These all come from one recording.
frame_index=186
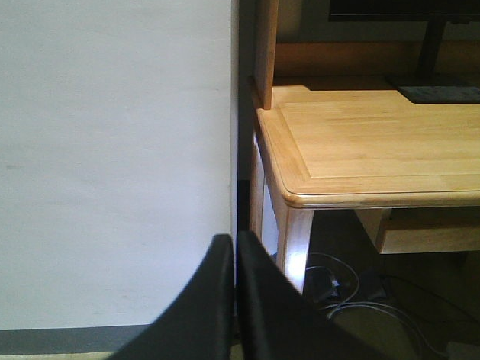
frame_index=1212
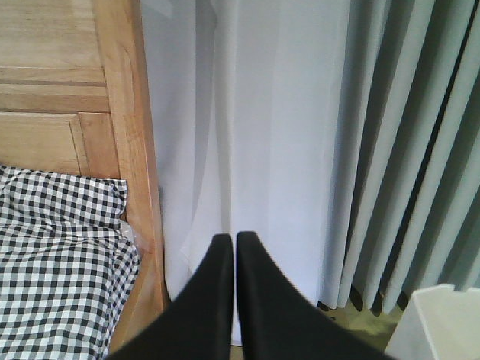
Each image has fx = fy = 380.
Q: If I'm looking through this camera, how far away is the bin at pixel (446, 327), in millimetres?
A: Approximately 925 mm.
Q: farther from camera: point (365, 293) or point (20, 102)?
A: point (365, 293)
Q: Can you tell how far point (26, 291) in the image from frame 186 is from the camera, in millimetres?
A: I'd estimate 936 mm.
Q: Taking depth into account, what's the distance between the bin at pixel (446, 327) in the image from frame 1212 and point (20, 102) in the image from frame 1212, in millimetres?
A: Roughly 1055 mm in a straight line.
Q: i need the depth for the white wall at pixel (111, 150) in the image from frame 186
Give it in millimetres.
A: Roughly 752 mm.
